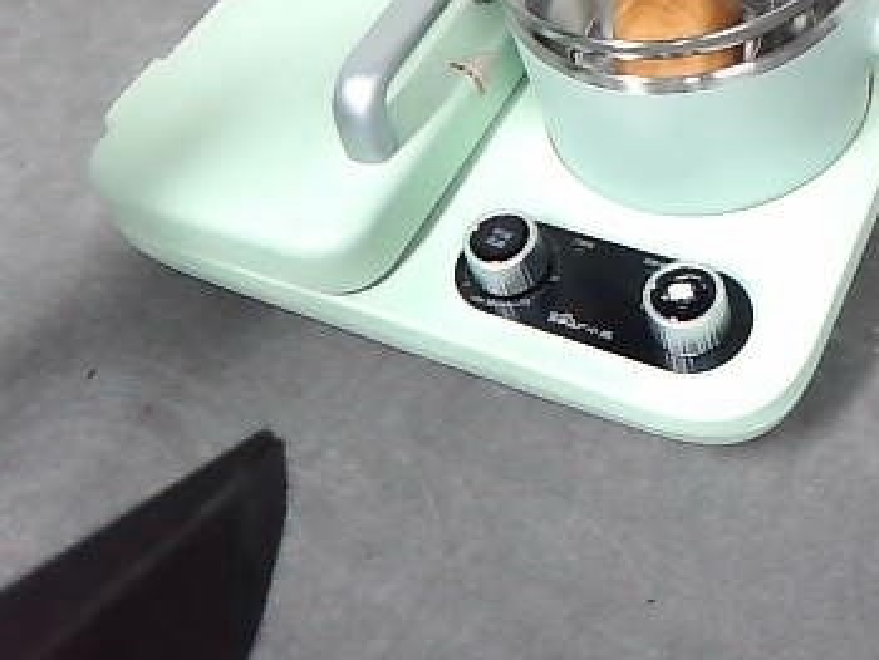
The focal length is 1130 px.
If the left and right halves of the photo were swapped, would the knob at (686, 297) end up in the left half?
yes
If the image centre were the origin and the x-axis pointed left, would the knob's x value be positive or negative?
negative
